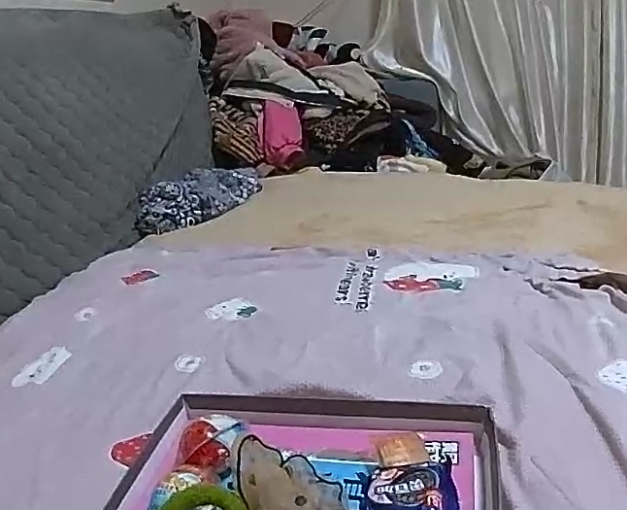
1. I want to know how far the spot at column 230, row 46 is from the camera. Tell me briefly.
Somewhere near 2025 millimetres.
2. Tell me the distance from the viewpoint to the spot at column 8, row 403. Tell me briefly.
Roughly 627 millimetres.
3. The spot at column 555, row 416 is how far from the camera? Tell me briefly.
About 522 millimetres from the camera.
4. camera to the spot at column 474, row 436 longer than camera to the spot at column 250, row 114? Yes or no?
No
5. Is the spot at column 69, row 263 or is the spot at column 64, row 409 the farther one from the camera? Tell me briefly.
The spot at column 69, row 263 is more distant.
